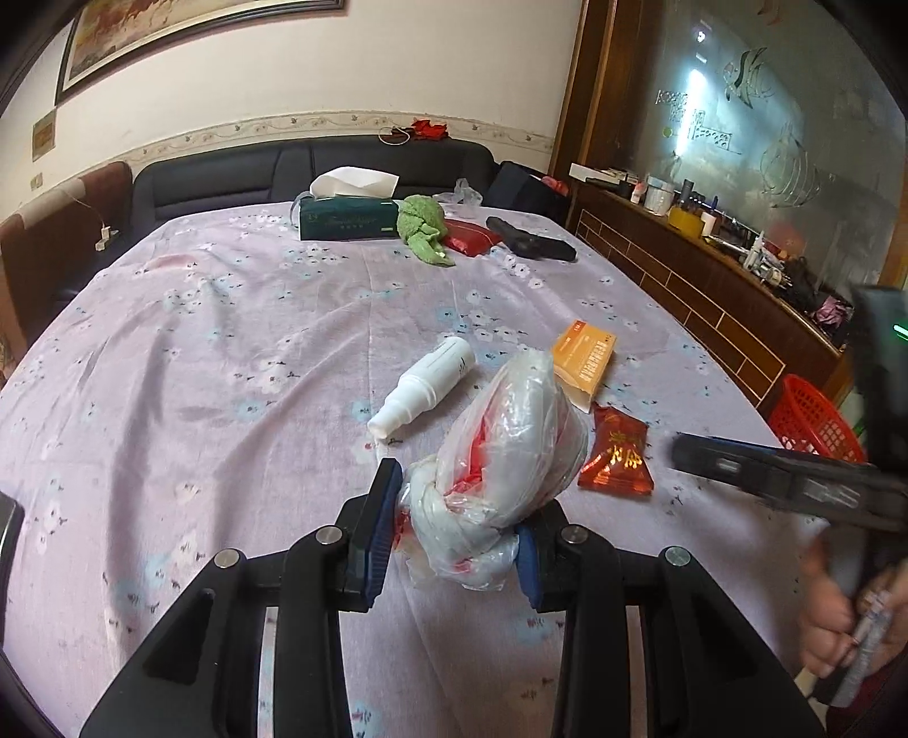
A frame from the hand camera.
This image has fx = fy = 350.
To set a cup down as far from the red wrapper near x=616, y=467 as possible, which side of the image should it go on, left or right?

Left

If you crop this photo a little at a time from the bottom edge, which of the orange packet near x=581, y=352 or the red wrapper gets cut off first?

The red wrapper

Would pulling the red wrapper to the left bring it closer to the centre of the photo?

Yes

